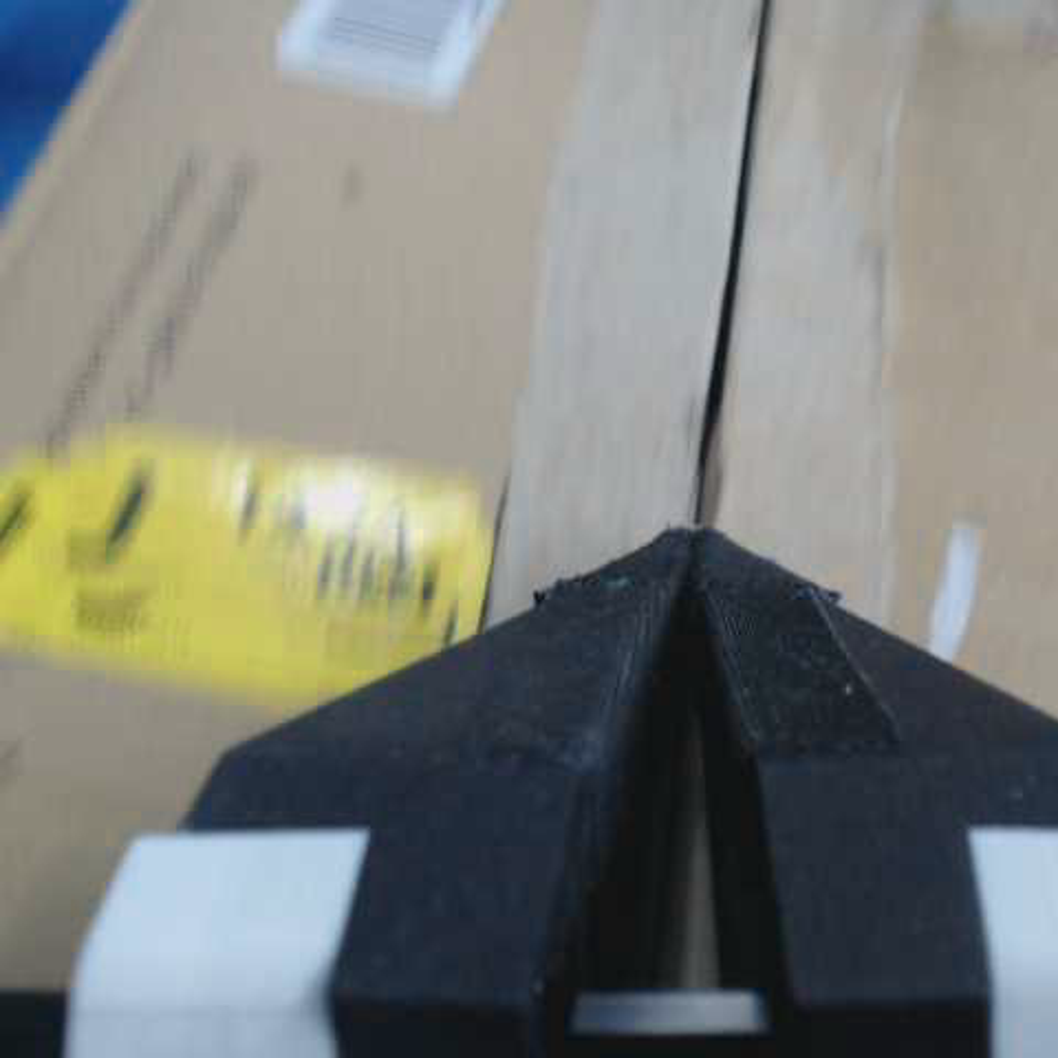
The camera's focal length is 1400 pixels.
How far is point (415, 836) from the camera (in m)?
0.071
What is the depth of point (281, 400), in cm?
17.4
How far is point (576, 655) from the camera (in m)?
0.103
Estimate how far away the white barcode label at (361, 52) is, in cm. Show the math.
Actual size ~ 3.0 cm
Endpoints: (278, 52), (477, 52)
Size in pixels = 477 - 278 = 199 px
Depth = focal length * actual size / size in pixels = 1400 * 3.0 / 199 = 21.1 cm
